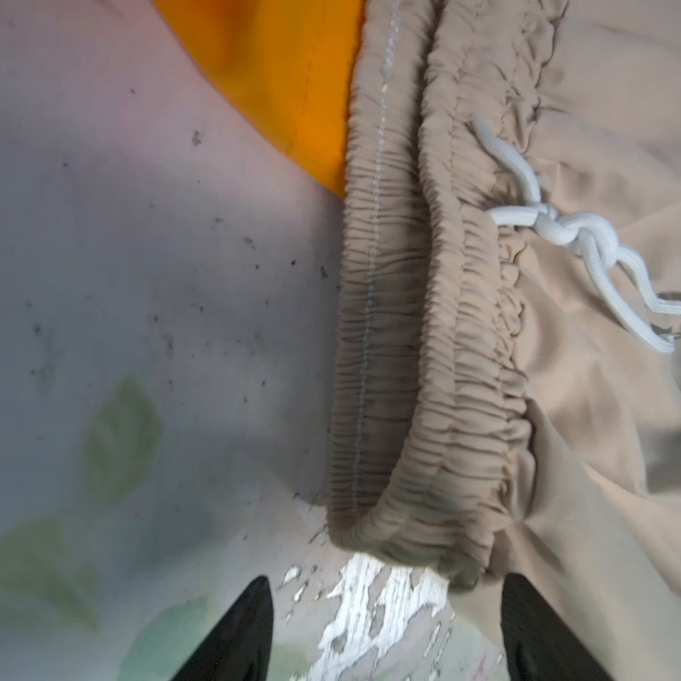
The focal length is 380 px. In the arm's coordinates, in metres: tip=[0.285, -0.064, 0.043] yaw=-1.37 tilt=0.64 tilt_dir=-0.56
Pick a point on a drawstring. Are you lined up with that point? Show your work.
Drawstring: at (583, 232)
Going straight down, the gripper lands at: (335, 533)
Error right in the picture ≈ 0.079 m
Error up in the picture ≈ 0.093 m
Picture right, in the arm's axes = (cos(yaw), sin(yaw)) = (cos(-1.37), sin(-1.37)) = (0.199, -0.980)
Picture up, in the arm's axes = (-sin(yaw), cos(yaw)) = (0.980, 0.199)
Move = error right × picture right + error up × picture up = 0.079 × (0.199, -0.980) + 0.093 × (0.980, 0.199) = (0.107, -0.059) m
New position = tip + move = (0.285, -0.064) + (0.107, -0.059) = (0.392, -0.123) m
Distance to move = √(0.107² + (-0.059)²) = 0.122 m
Lined up (within 0.02 m)? 0.122 ≥ 0.02, so no
